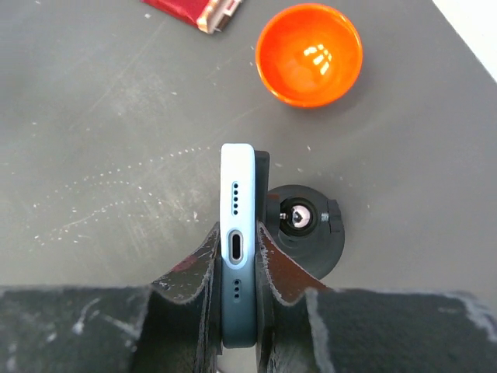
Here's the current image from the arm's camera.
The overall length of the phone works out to 7.0 cm.
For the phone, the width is 1.1 cm.
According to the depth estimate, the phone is 10.1 cm from the camera.
